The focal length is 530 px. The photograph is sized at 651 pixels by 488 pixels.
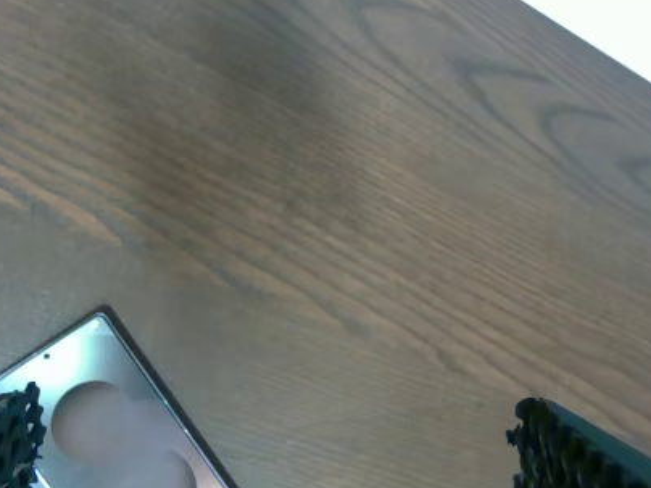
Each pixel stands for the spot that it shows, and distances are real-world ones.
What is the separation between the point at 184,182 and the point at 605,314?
1.256 ft

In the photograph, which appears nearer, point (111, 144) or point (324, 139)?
point (111, 144)

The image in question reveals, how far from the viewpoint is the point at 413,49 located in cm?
44.4

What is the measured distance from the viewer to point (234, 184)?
0.36 meters

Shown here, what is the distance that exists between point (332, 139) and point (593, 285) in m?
0.27

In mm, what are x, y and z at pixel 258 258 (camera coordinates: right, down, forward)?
(-47, 10, 360)

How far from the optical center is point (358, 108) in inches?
16.27

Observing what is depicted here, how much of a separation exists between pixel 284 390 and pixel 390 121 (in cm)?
22.4

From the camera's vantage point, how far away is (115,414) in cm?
29.9

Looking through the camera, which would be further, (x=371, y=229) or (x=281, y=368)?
(x=371, y=229)

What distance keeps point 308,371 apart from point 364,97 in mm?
216

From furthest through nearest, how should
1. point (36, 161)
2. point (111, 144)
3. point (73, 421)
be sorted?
point (111, 144)
point (36, 161)
point (73, 421)

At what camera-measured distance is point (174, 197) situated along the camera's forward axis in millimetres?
344

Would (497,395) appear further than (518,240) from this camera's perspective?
No

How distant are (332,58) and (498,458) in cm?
33.6

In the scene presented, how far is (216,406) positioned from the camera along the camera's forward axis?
0.33 meters

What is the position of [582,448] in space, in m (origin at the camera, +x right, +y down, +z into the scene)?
(0.037, 0.030, 0.079)

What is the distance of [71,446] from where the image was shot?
28.8 centimetres

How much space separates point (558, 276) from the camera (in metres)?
0.47

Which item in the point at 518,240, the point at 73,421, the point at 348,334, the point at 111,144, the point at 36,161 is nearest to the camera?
the point at 73,421

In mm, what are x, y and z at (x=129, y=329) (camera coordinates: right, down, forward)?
(-122, 53, 319)

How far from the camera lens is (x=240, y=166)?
366mm

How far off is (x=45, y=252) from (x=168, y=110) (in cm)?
12.3
